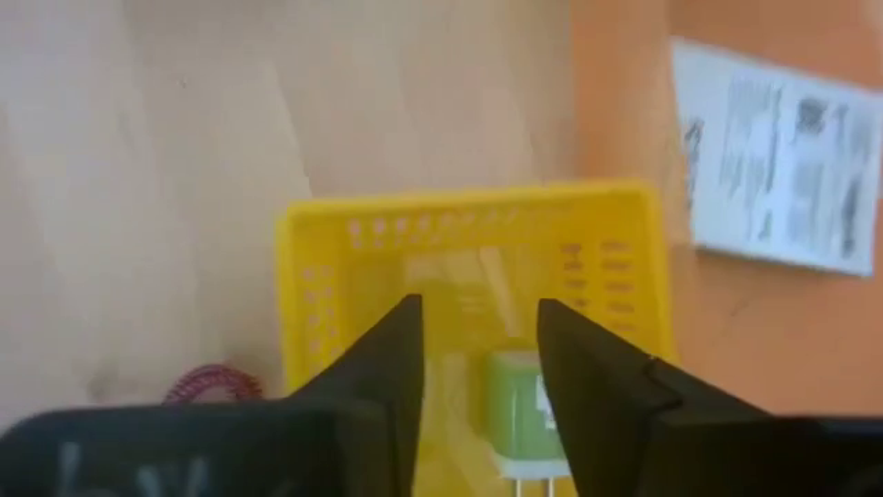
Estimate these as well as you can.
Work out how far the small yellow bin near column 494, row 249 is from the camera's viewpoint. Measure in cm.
18.2 cm
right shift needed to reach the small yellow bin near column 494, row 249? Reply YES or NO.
YES
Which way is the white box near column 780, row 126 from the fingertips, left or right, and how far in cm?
13.9 cm right
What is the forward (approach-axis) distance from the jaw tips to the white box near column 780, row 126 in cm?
10.6 cm
